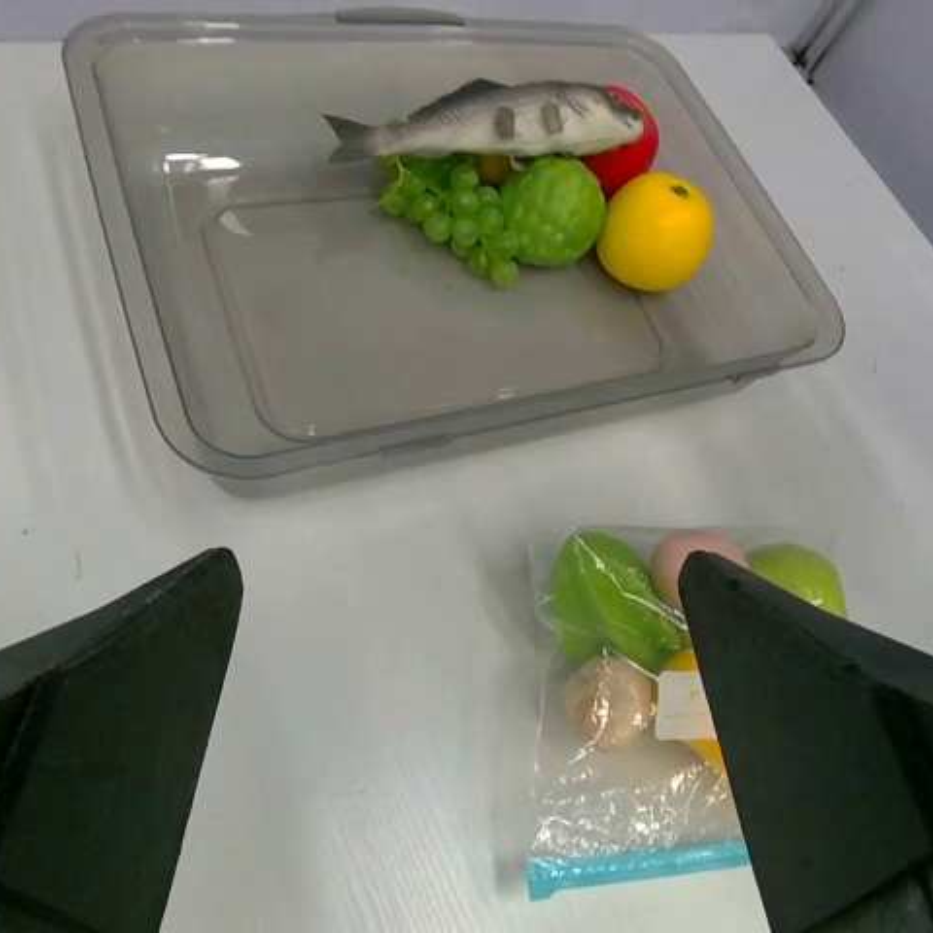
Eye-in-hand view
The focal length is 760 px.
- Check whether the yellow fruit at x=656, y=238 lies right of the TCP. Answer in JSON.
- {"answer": true}
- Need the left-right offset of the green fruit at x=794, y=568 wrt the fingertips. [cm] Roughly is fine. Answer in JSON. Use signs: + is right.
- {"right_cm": 18}
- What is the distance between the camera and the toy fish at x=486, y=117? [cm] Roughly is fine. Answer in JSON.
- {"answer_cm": 49}
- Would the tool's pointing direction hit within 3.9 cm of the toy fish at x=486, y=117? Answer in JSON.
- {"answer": false}
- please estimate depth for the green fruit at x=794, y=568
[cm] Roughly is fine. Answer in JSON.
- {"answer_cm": 41}
